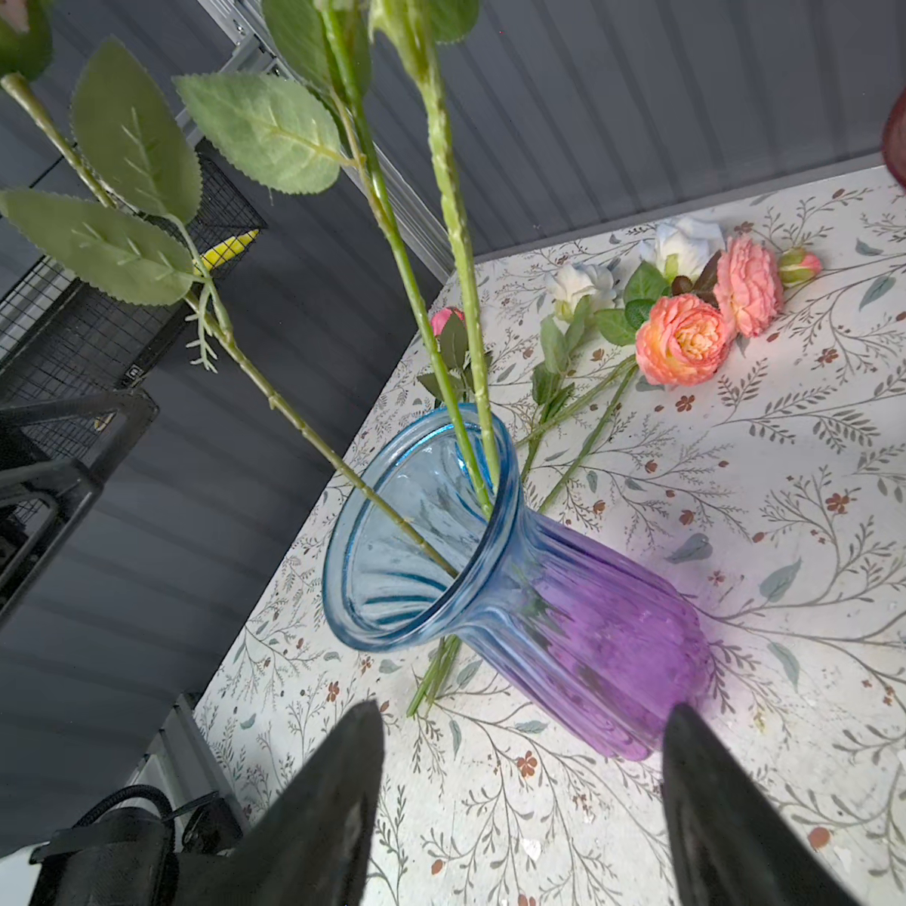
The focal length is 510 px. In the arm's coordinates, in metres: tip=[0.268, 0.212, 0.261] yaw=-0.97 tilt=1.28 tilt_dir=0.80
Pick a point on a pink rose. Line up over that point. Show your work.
Pink rose: pixel (686, 334)
Spot straight below the gripper: (803, 861)
Offset right in the image ≈ 0.036 m, ignoring height (the point only appears left of the landing spot because of the viewpoint)
Offset up in the image ≈ 0.312 m
Image right, in the arm's axes = (cos(yaw), sin(yaw)) = (cos(-0.97), sin(-0.97)) = (0.565, -0.825)
Image up, in the arm's axes = (-sin(yaw), cos(yaw)) = (0.825, 0.565)
Move = offset right · image right + offset up · image up = 0.036 · (0.565, -0.825) + 0.312 · (0.825, 0.565) = (0.278, 0.147) m
Target = tip + move = (0.268, 0.212) + (0.278, 0.147) = (0.546, 0.359) m
Length of the move = √(0.278² + 0.147²) = 0.314 m
Lined up before the move (within 0.02 m)? 0.314 ≥ 0.02, so no
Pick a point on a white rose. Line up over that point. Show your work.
White rose: pixel (686, 240)
Spot straight below the gripper: (803, 861)
Offset right in the image ≈ 0.064 m, ignoring height (the point only appears left of the landing spot because of the viewpoint)
Offset up in the image ≈ 0.405 m
Image right, in the arm's axes = (cos(yaw), sin(yaw)) = (cos(-0.97), sin(-0.97)) = (0.565, -0.825)
Image up, in the arm's axes = (-sin(yaw), cos(yaw)) = (0.825, 0.565)
Move = offset right · image right + offset up · image up = 0.064 · (0.565, -0.825) + 0.405 · (0.825, 0.565) = (0.370, 0.176) m
Target = tip + move = (0.268, 0.212) + (0.370, 0.176) = (0.638, 0.388) m
Length of the move = √(0.370² + 0.176²) = 0.410 m
Lined up before the move (within 0.02 m)? 0.410 ≥ 0.02, so no
